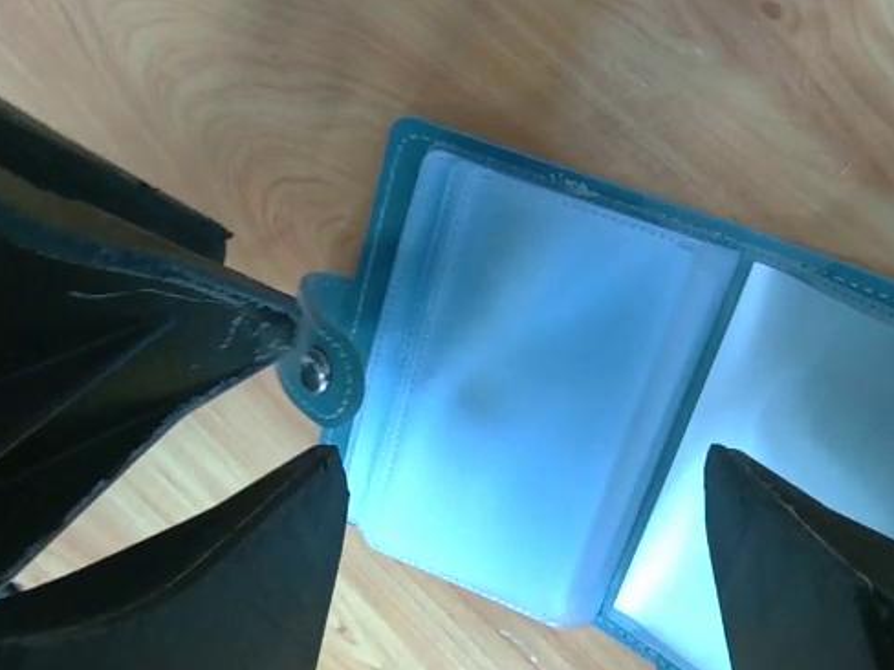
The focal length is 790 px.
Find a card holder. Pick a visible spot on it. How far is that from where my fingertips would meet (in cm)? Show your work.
Where the fingertips would meet: pixel (491, 470), depth ≈ 14.9 cm
Card holder: pixel (598, 334), depth ≈ 16.6 cm
Ahead = object depth - fingertip depth = 16.6 - 14.9 = 1.7 cm
Right of the fingertips ≈ 2.2 cm
Down from the fingertips ≈ -2.7 cm
Total distance = √(ahead² + right² + down²) = √(1.7² + 2.2² + (-2.7)²) = 3.9 cm
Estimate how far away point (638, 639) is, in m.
0.192
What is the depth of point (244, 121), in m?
0.191
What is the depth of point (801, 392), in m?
0.162
